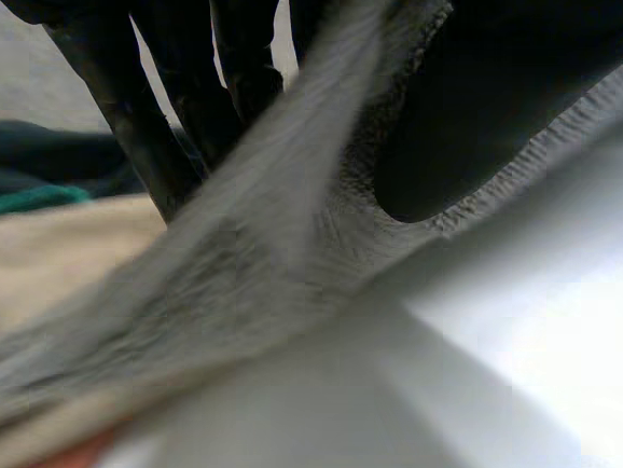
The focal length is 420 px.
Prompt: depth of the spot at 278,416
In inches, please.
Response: 5.6

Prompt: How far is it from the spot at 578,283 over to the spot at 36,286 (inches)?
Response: 7.8

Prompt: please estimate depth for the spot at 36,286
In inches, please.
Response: 6.2

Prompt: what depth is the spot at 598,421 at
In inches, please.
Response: 4.4

